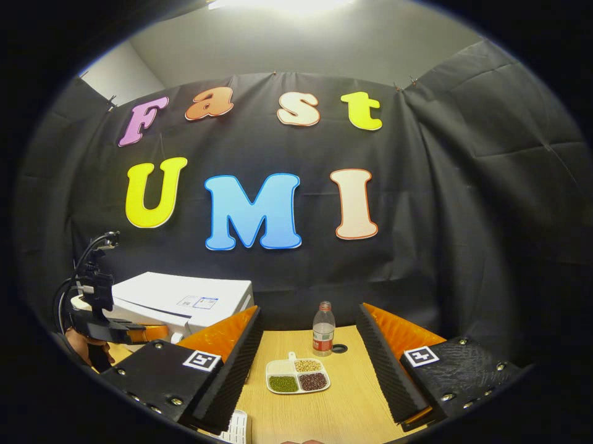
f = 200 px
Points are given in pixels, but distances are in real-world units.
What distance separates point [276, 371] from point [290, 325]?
That's roughly 26.5 cm.
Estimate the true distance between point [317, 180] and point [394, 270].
Around 49.1 cm, point to point.
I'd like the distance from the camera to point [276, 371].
Point [276, 371] sits about 37.8 cm away.
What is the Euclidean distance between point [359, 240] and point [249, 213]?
Looks like 40.6 cm.
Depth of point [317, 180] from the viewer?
It's roughly 69.6 cm from the lens.
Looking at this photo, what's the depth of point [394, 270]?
Point [394, 270] sits about 68.2 cm away.
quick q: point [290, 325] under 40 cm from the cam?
no
